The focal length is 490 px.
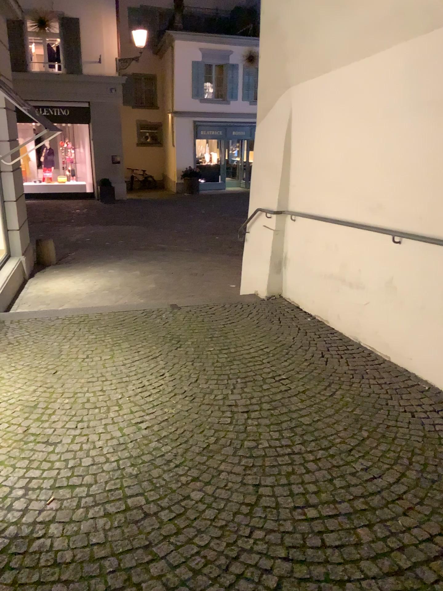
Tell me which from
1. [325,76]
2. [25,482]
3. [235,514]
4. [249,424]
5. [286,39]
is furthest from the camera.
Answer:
[286,39]

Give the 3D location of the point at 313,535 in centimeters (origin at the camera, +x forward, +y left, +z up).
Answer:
(173, -33, -88)

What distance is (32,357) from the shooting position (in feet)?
11.1

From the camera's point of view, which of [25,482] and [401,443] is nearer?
[25,482]

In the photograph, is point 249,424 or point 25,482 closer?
point 25,482

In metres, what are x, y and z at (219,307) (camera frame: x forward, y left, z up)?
(4.57, 0.01, -0.17)

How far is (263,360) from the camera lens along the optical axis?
333 cm

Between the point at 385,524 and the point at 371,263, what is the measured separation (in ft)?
6.43

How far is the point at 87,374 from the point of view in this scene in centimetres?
311

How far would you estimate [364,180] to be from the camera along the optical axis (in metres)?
3.37

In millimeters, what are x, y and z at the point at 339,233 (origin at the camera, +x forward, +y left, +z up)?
(3762, -915, 430)

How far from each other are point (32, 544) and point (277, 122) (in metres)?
4.05

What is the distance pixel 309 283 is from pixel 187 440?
2303 mm

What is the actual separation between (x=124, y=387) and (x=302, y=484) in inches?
51.5

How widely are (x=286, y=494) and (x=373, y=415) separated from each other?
82 cm

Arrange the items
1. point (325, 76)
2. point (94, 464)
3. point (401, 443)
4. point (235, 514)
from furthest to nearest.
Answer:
point (325, 76), point (401, 443), point (94, 464), point (235, 514)

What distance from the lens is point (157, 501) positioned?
1903mm

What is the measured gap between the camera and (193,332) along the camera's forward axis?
3.90m

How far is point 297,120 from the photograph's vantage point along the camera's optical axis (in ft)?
14.3

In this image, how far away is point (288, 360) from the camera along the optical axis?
3.32m

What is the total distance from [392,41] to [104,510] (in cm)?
302

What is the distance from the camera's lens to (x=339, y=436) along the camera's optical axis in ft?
7.78
